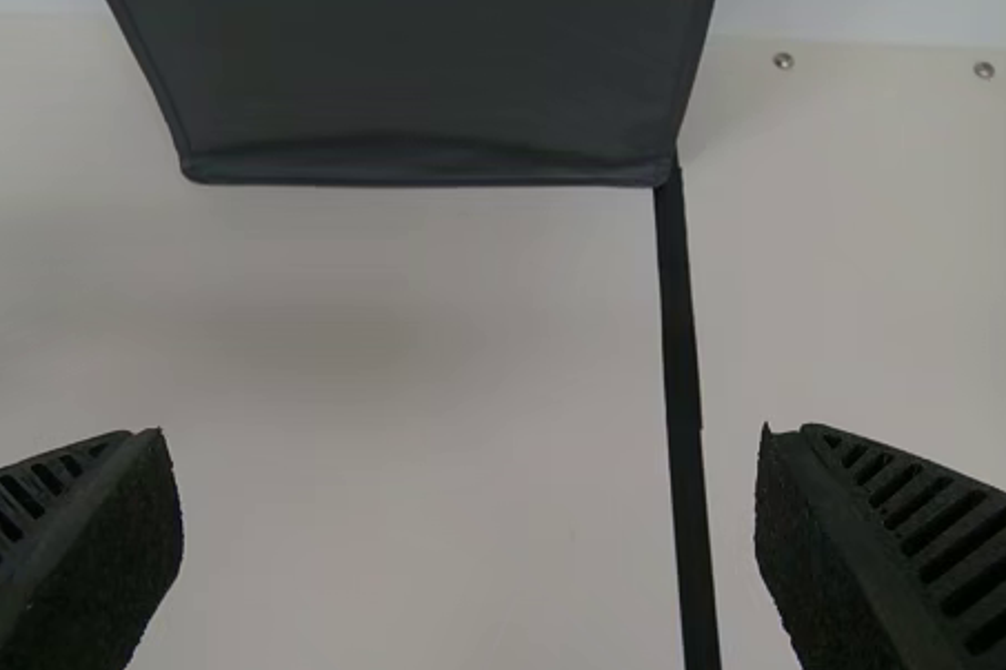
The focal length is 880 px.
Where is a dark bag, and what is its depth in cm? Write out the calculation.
Pixel: (480, 25)
Opposite edges: (121, 25), (705, 25)
Size in the image = 705 − 121 = 584 px
Actual size ≈ 29.0 cm
Depth = focal length × actual size ÷ size in the image = 880 × 29.0 ÷ 584 = 43.7 cm
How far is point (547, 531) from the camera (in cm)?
44.4
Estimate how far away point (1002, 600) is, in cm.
7.8
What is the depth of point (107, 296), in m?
0.490
